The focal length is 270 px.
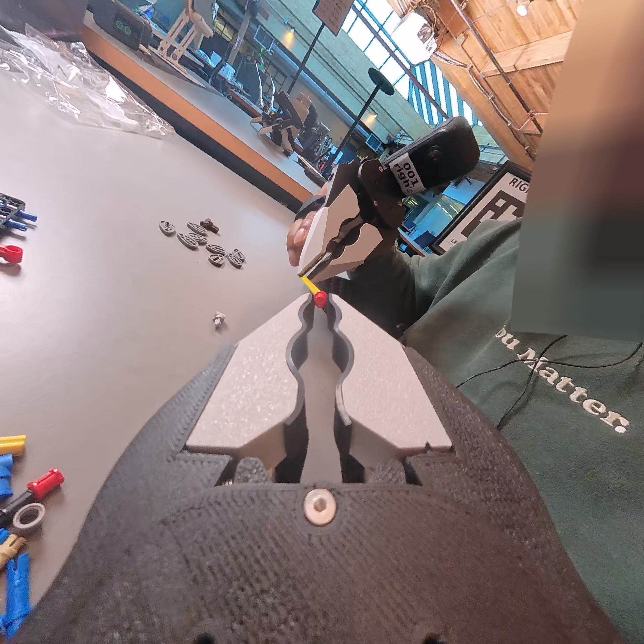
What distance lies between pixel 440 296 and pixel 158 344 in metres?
0.37

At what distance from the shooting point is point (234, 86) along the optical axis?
449.7cm

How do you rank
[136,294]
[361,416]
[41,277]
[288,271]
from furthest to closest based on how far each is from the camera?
[288,271], [136,294], [41,277], [361,416]

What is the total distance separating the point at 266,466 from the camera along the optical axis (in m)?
0.07

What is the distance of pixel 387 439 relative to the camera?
6.6cm

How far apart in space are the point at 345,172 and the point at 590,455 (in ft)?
0.96

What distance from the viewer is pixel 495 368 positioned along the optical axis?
263 mm

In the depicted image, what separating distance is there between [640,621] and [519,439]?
10.1 cm

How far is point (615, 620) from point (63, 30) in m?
0.90

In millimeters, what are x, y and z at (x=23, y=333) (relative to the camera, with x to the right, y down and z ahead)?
(-153, 6, 139)

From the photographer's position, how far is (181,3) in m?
3.35

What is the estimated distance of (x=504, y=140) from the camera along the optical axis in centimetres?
468.2

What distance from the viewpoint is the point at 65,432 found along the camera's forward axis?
4.76 inches

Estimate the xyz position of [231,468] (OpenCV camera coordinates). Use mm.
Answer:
(-20, 33, 61)

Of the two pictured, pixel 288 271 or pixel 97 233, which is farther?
pixel 288 271

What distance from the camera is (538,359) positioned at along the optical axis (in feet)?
0.80

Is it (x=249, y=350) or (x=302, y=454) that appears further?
(x=302, y=454)

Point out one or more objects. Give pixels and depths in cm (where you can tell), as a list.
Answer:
- plastic bag (80,87): 38.3 cm
- small red bush (319,299)
